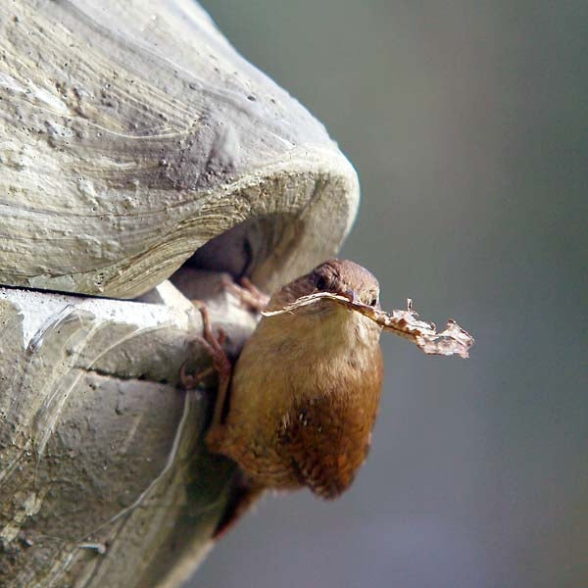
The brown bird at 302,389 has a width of 2.0 inches.
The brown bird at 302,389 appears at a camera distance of 14.2 inches.
